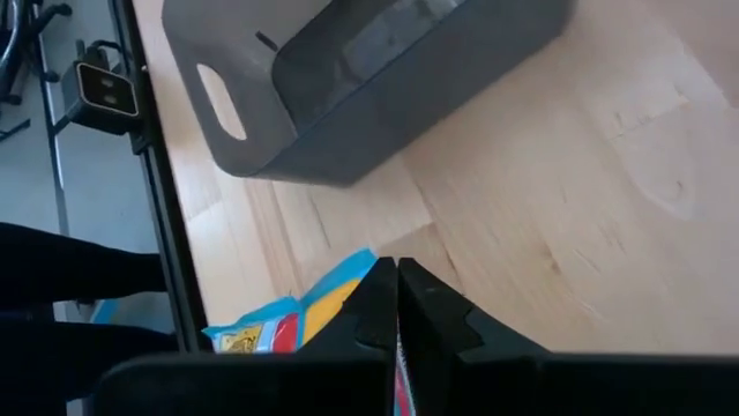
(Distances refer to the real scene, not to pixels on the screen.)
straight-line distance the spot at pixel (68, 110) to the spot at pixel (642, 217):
39.3 cm
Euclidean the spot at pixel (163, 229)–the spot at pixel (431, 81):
25.5 cm
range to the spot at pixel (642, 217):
16.8 cm
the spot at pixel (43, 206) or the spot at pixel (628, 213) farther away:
the spot at pixel (43, 206)
